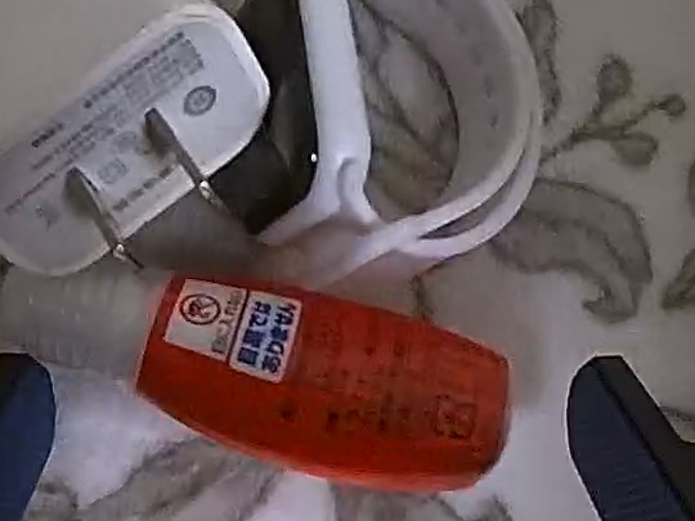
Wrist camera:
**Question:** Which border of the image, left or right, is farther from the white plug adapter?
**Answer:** right

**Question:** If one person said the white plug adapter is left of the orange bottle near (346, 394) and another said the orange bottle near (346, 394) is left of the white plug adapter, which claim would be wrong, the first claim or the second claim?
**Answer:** the second claim

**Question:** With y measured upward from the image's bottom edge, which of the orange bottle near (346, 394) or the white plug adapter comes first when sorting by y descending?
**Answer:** the white plug adapter

